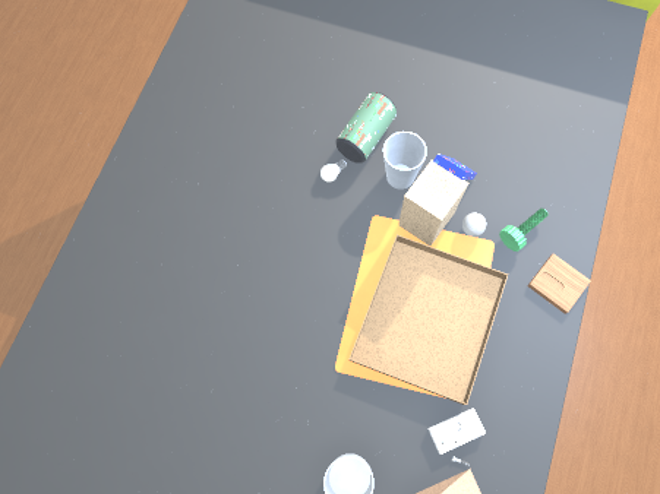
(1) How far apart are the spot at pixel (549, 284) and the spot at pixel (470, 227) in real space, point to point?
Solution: 17.3 cm.
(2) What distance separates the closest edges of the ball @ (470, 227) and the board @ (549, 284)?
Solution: 12.1 cm.
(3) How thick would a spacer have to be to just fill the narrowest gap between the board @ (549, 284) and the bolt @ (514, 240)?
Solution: 4.9 cm.
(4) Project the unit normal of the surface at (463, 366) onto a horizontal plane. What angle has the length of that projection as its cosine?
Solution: 90°.
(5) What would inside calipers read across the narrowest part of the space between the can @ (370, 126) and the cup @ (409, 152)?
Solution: 3.6 cm.
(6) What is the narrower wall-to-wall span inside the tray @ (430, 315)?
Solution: 20.3 cm.
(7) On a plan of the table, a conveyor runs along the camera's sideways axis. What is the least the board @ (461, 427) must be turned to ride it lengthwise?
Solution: 22°.
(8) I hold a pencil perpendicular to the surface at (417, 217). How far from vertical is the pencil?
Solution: 90°.
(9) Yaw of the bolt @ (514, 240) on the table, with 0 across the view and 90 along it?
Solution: 39°.
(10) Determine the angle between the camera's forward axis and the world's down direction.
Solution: 19°.
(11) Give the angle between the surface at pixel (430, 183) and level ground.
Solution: 0°.
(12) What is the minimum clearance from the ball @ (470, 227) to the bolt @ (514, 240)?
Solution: 2.6 cm.
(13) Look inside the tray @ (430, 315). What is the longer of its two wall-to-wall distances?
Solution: 23.2 cm.
